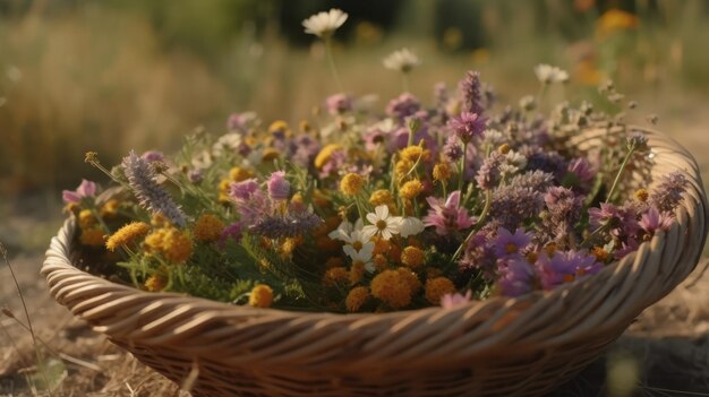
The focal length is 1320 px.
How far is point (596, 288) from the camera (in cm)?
74.3
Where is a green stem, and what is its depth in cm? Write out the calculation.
Pixel: (477, 224)
Edges: (453, 261), (492, 191)
Size in the image = sqrt((492 - 453)^2 + (261 - 191)^2) = 80 px
Real size: about 4.9 cm
Depth = focal length * real size / size in the image = 1320 * 4.9 / 80 = 80.9 cm
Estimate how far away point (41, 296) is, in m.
1.249
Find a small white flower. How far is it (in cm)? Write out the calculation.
Pixel: (325, 23)
Edges: (306, 29), (347, 15)
Size in the image = sqrt((347 - 306)^2 + (29 - 15)^2) = 43 px
Real size: about 3.3 cm
Depth = focal length * real size / size in the image = 1320 * 3.3 / 43 = 101.3 cm
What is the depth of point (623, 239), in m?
0.863
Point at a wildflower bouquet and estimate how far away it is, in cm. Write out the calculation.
Pixel: (382, 204)
Edges: (78, 222), (685, 181)
Size in the image = sqrt((685 - 78)^2 + (222 - 181)^2) = 608 px
Real size: about 40.0 cm
Depth = focal length * real size / size in the image = 1320 * 40.0 / 608 = 86.8 cm
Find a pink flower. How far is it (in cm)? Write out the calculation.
Pixel: (447, 215)
Edges: (428, 210), (472, 221)
Size in the image = sqrt((472 - 428)^2 + (221 - 210)^2) = 45 px
Real size: about 2.8 cm
Depth = focal length * real size / size in the image = 1320 * 2.8 / 45 = 82.1 cm
